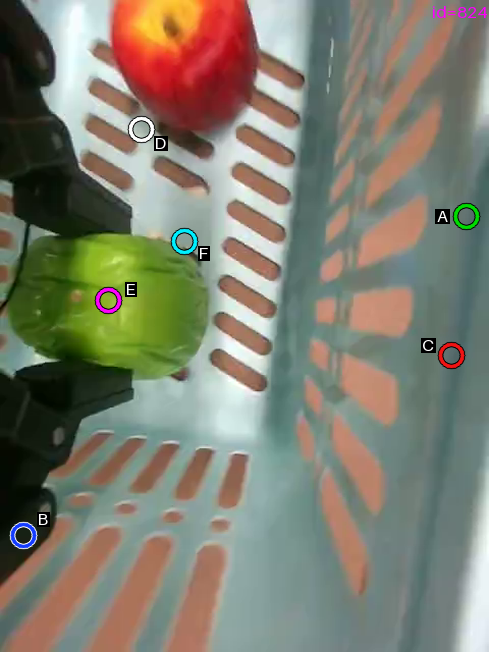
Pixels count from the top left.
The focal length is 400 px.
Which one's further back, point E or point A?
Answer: Point E.
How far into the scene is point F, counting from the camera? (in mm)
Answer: 233 mm.
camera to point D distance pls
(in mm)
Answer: 233 mm.
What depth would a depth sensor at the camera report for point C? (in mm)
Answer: 67 mm.
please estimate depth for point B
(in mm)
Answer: 84 mm.
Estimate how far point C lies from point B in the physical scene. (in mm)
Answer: 94 mm.
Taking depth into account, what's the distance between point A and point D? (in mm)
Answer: 217 mm.
